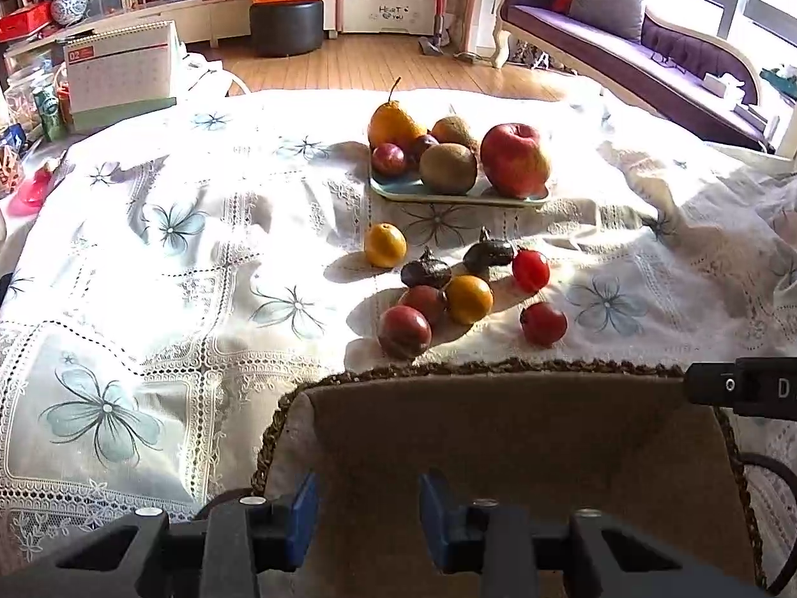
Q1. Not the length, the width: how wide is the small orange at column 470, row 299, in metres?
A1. 0.037 m

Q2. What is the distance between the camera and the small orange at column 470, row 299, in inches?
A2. 14.4 in

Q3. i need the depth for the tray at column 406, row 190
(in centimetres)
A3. 46.7 cm

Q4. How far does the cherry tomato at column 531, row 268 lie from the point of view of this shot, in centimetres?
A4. 39.5 cm

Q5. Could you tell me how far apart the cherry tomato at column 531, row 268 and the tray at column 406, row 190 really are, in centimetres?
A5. 15.8 cm

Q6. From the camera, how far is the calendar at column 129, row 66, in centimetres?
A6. 72.9 cm

